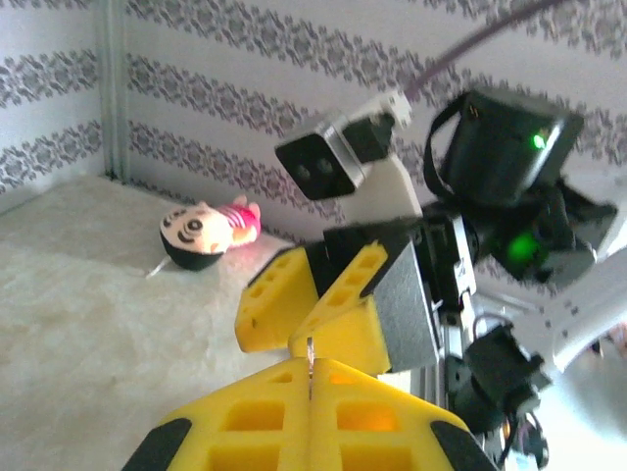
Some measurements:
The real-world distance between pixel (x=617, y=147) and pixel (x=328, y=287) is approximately 24.4 inches.
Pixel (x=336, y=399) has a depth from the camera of 2.7 inches.
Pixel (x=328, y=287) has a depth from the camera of 9.0 inches.
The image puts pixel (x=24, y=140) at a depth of 24.8 inches.
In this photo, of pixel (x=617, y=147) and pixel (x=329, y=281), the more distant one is pixel (x=617, y=147).
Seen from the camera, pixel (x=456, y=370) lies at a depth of 22.8 inches.
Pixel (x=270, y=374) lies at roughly 3.1 inches from the camera.
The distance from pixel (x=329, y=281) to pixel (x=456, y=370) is 17.5 inches.
